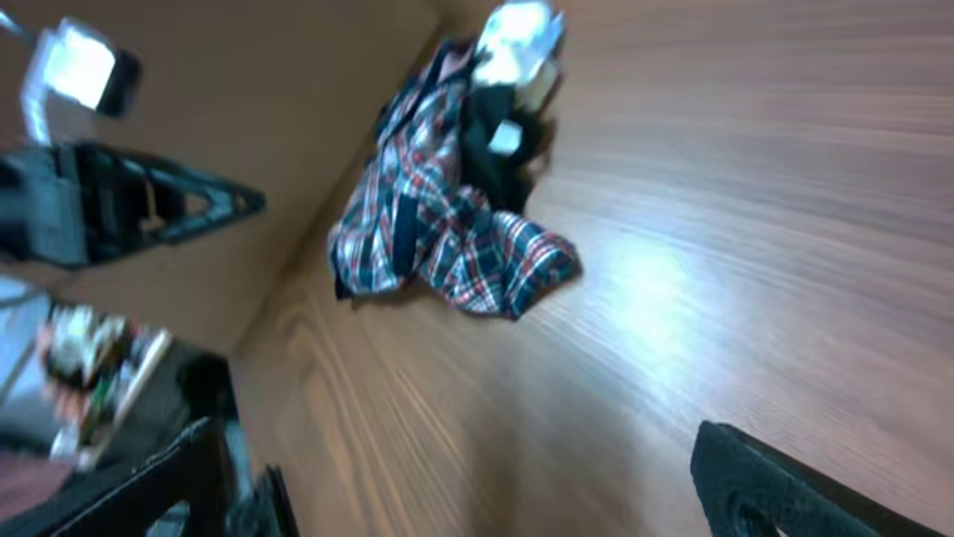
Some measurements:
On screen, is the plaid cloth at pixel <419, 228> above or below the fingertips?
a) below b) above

b) above

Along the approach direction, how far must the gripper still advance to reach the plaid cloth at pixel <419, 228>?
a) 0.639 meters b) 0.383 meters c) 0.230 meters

b) 0.383 meters

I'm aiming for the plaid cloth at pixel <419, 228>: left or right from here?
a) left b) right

a) left

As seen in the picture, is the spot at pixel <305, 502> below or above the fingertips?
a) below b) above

a) below

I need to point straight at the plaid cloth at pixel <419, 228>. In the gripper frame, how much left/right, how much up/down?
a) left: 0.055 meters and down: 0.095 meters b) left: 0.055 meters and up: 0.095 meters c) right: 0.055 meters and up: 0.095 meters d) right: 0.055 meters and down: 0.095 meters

a) left: 0.055 meters and down: 0.095 meters

